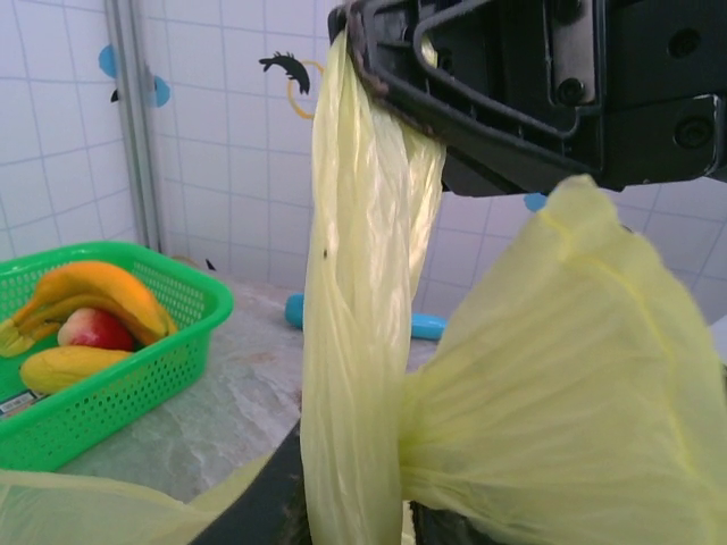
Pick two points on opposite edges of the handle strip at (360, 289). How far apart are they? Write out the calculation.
Actual size ≈ 2.0 cm
Opposite edges: (306, 287), (414, 292)
Size in pixels = √((414 − 306)² + (292 − 287)²) = 108 px
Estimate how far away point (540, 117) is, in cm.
11.9
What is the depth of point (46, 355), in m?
0.437
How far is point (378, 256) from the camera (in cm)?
8.1
